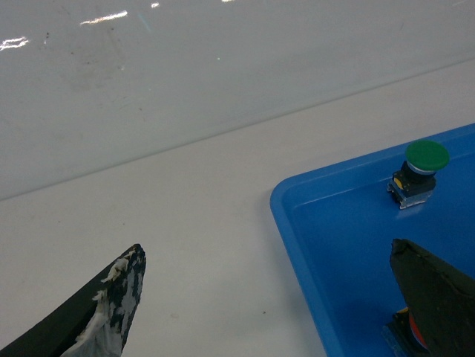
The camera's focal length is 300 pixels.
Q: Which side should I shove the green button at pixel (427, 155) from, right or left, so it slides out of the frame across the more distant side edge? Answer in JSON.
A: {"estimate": "right"}
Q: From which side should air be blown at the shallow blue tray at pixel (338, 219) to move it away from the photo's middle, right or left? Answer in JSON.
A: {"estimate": "left"}
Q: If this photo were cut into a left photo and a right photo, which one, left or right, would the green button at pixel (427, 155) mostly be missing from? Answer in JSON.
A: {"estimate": "left"}
